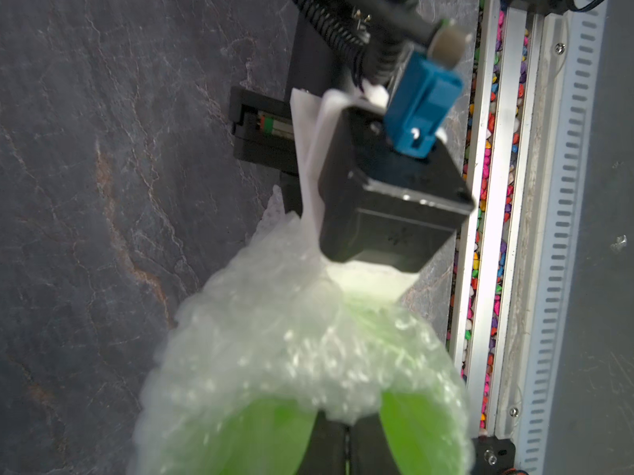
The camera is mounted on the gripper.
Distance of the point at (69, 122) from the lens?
approx. 20.7 cm
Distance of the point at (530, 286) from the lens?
approx. 25.9 cm
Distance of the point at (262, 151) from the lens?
approx. 13.3 cm
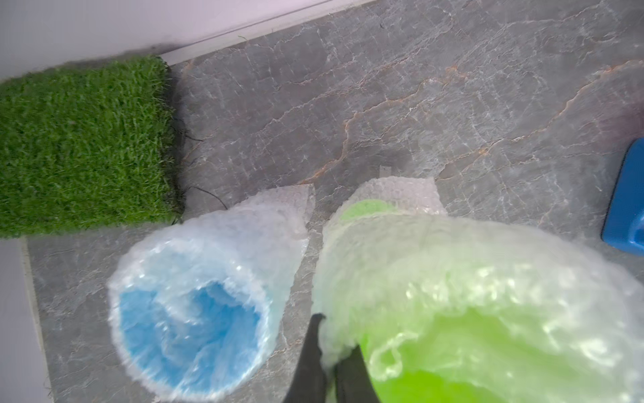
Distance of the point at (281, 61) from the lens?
approx. 29.9 cm
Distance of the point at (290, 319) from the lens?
approx. 29.2 cm
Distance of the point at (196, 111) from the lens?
approx. 30.9 cm
